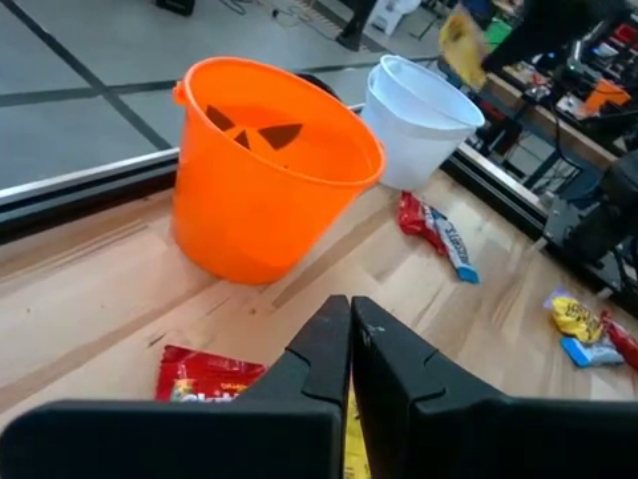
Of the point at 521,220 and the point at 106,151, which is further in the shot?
the point at 106,151

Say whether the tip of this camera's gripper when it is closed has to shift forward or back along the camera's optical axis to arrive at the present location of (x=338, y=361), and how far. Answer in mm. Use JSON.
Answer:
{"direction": "back", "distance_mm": 40}

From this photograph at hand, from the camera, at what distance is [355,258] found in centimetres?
41.1

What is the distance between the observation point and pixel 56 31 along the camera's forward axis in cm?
213.9

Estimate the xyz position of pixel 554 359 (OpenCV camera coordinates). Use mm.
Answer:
(242, 123, 440)

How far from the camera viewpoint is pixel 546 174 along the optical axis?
9.987 feet

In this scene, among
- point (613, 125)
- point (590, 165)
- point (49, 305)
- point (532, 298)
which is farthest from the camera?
point (613, 125)

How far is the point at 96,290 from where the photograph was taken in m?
0.268

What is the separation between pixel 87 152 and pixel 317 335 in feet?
5.920

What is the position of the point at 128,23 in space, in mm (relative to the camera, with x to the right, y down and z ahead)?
(-1145, -1298, 2561)

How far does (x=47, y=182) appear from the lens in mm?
298

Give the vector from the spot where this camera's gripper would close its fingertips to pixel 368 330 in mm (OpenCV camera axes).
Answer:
(1, -2, -26)

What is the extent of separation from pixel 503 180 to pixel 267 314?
54.4 cm

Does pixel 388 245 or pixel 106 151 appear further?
pixel 106 151

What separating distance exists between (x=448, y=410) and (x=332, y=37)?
4.692 meters

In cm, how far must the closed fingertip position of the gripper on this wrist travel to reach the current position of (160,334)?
19.4

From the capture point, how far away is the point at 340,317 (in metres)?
0.090

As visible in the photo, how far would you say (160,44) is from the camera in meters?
2.548

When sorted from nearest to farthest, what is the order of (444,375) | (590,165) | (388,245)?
(444,375)
(388,245)
(590,165)

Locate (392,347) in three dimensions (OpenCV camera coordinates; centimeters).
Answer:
(1.3, 1.9, 7.6)

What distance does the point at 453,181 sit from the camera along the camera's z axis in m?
0.658

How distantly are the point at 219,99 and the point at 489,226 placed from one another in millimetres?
424

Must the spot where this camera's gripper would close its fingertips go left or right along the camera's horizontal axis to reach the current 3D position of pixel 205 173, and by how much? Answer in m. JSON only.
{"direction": "left", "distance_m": 0.079}

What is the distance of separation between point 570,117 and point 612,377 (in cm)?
141.6

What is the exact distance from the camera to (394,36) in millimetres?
5156

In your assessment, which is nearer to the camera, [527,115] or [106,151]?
[527,115]

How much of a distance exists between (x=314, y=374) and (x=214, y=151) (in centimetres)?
20.7
